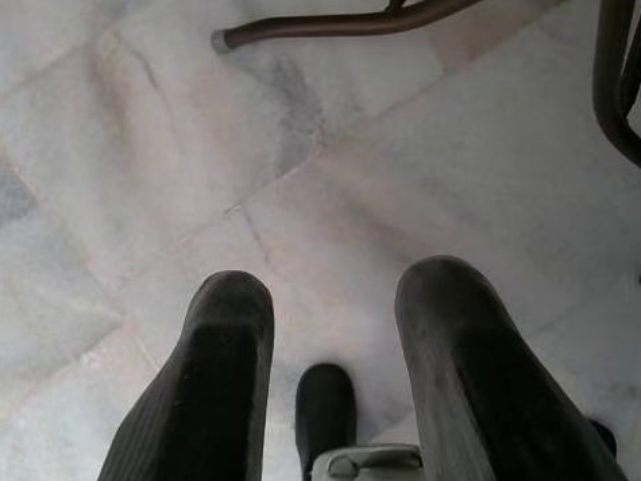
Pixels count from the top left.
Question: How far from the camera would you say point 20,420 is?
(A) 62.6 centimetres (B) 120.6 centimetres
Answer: A

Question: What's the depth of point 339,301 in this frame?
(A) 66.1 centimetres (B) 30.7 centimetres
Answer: A

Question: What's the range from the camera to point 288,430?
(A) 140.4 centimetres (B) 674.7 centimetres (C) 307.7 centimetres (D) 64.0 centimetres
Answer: D

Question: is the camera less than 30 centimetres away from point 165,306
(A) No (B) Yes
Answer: A

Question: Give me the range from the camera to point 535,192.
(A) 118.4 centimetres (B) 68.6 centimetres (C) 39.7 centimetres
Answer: B

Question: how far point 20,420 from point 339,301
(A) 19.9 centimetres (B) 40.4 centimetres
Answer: B

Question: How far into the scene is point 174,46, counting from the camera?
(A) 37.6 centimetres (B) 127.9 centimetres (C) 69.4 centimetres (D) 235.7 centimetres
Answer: C

